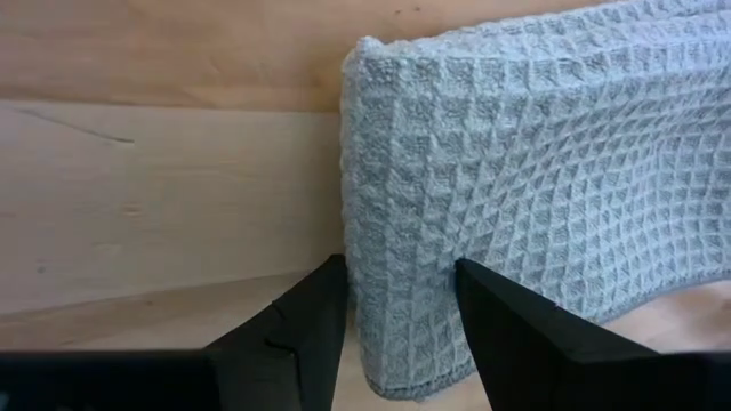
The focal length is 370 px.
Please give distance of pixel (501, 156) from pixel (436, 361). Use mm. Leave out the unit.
62
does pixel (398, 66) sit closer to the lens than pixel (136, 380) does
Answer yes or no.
No.
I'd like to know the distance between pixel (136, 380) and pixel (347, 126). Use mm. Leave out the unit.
58
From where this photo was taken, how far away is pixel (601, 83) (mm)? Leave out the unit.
90
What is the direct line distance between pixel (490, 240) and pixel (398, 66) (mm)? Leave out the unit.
58
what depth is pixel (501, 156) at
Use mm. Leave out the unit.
90
